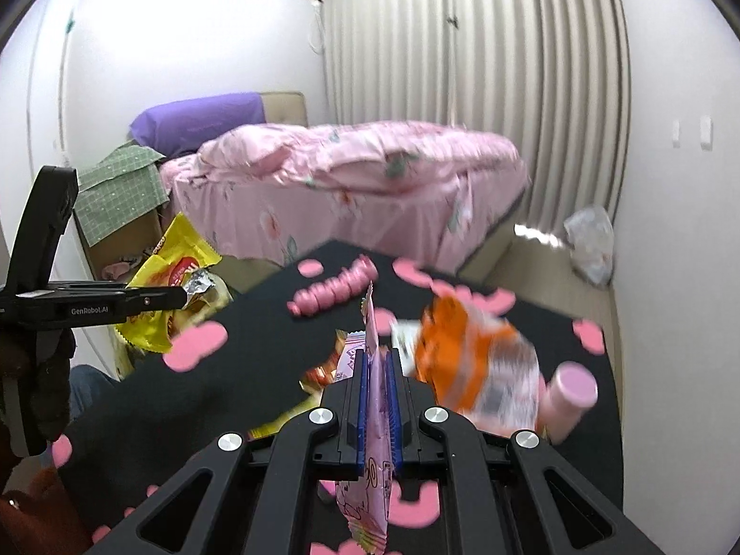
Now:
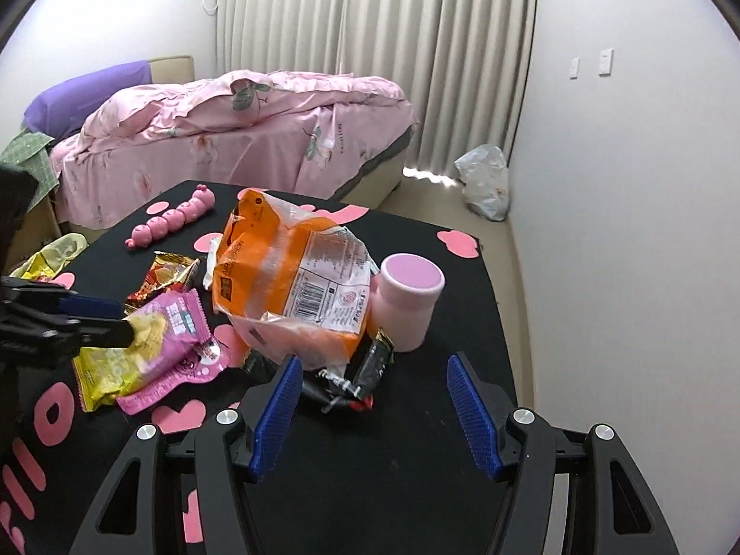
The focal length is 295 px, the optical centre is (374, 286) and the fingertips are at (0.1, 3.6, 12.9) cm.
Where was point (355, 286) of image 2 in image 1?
[528, 390]
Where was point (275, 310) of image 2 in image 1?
[467, 406]
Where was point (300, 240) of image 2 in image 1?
[484, 344]
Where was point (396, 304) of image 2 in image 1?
[562, 411]
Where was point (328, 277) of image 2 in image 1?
[507, 379]
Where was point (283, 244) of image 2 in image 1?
[471, 346]
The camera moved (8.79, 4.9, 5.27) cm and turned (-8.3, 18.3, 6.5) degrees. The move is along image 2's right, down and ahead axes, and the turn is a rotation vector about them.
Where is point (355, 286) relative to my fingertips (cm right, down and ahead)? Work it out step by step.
In image 1: (528, 390)
Lens distortion: too large to triangulate
Depth by eye ≈ 24.5 cm
Right of the camera = (x - centre x) × depth / focal length = (355 - 374) × 24.5 / 295 = -1.6 cm
Down from the camera = (y - centre y) × depth / focal length = (286 - 286) × 24.5 / 295 = 0.0 cm
From the fingertips = (right, down, depth) - fingertips = (-1.6, 0.0, 24.5) - (0.1, 3.6, 12.9) = (-1.7, -3.6, 11.6) cm
Would the fingertips close on that exact spot? no
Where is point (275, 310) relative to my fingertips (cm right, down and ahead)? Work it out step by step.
In image 1: (467, 406)
Lens distortion: too large to triangulate
Depth by eye ≈ 21.9 cm
Right of the camera ≈ -7.7 cm
Down from the camera ≈ 1.9 cm
From the fingertips = (right, down, depth) - fingertips = (-7.7, 1.9, 21.9) - (0.1, 3.6, 12.9) = (-7.8, -1.7, 9.0) cm
Would the fingertips close on that exact spot? no
